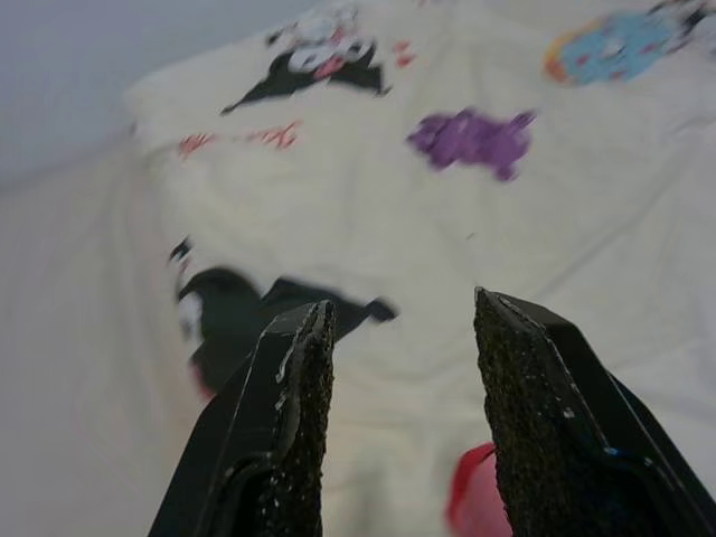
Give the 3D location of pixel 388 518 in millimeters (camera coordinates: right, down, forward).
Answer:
(13, 111, 203)

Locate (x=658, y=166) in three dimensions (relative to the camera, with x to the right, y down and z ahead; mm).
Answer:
(217, -75, 327)

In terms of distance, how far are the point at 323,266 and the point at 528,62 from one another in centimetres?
32.6

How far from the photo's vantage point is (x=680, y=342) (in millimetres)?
233

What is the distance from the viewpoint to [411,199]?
36.0 cm

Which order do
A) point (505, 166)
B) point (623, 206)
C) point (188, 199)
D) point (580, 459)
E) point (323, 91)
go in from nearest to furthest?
point (580, 459), point (623, 206), point (505, 166), point (188, 199), point (323, 91)

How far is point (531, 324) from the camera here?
0.259ft

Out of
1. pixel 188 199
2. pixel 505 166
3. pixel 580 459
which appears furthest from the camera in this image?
pixel 188 199

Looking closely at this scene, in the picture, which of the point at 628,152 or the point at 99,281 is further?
the point at 99,281

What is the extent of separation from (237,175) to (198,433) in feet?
1.328

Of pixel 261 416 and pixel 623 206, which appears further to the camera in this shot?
pixel 623 206

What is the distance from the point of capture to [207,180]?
0.449 m

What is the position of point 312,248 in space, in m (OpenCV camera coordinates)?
(-0.035, -0.015, 0.341)

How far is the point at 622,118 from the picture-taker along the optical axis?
1.221 feet

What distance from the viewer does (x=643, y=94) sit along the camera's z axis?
0.383 meters

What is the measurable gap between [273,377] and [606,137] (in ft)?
1.247

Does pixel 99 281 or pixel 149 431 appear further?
pixel 99 281

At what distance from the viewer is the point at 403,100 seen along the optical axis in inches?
18.61

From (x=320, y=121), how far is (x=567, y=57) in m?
0.260

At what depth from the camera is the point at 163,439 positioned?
316mm

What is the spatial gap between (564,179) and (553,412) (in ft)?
1.031

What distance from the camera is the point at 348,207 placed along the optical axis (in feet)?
1.211

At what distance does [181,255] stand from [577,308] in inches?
12.02
